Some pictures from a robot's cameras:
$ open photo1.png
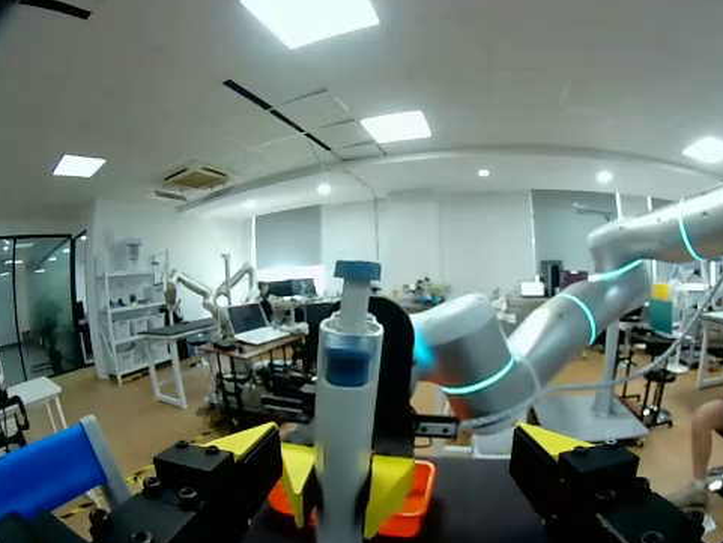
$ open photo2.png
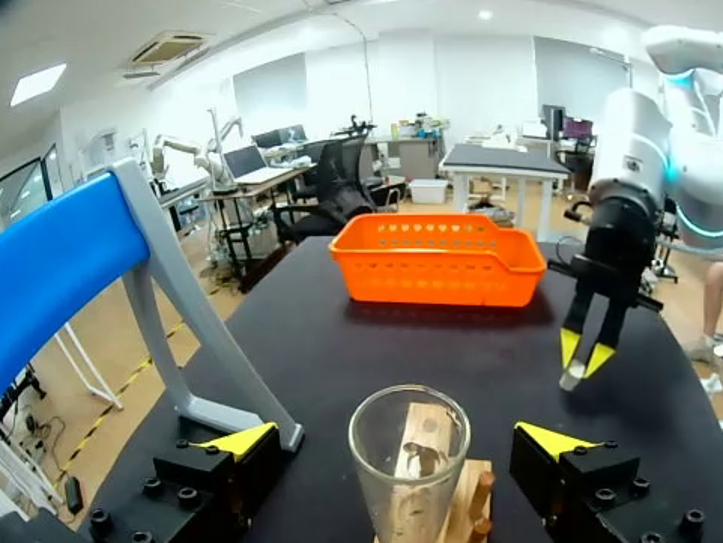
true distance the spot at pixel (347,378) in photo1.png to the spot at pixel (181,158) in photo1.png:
12.7 feet
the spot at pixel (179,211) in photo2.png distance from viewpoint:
14.1 feet
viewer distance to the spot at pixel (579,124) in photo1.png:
7.8 feet
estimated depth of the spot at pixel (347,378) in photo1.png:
0.4 feet
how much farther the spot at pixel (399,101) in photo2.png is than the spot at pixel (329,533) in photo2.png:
14.3 feet
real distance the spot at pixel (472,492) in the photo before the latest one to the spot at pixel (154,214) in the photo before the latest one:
18.1 feet
